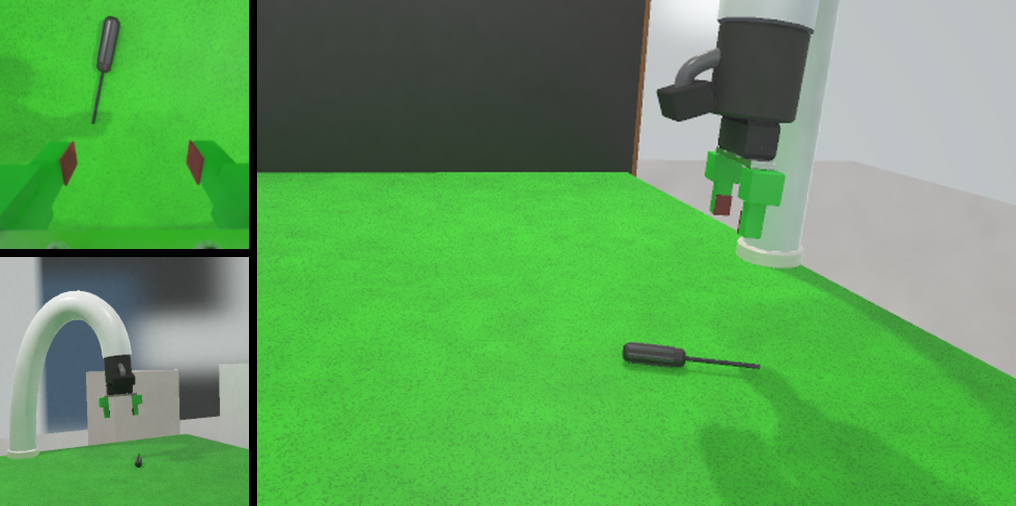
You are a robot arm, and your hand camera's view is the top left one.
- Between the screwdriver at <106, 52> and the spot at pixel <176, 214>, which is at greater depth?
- the spot at pixel <176, 214>
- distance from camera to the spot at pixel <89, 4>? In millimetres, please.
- approximately 178 millimetres
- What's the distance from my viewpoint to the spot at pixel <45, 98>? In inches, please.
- approximately 8.5 inches
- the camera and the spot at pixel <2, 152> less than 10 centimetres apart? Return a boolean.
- false
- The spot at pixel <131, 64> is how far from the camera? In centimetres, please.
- approximately 19.5 centimetres
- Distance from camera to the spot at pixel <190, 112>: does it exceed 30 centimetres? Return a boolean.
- false
